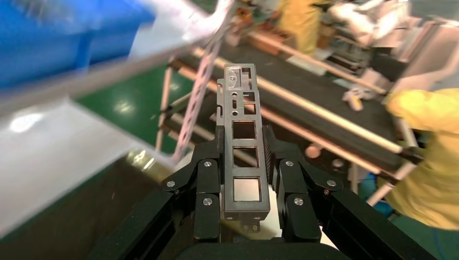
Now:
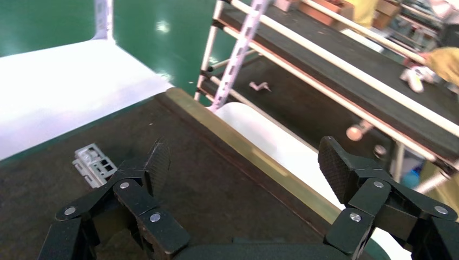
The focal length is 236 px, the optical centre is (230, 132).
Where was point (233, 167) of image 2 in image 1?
hidden
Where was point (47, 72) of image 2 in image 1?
out of view
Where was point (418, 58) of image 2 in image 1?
[354, 81]
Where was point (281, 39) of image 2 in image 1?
hidden
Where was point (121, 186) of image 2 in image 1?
on the gripper
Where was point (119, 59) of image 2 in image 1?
[74, 119]
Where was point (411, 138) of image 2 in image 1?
[357, 156]
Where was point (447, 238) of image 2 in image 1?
on the gripper
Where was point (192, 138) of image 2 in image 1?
hidden
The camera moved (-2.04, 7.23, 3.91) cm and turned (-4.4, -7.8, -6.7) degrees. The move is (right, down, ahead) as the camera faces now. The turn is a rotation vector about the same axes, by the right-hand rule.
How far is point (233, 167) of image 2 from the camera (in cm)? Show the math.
In image 1: hidden, so can't triangulate
Depth: about 40.9 cm
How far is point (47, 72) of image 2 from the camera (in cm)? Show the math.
In image 1: out of view, so can't triangulate
Depth: about 55.3 cm
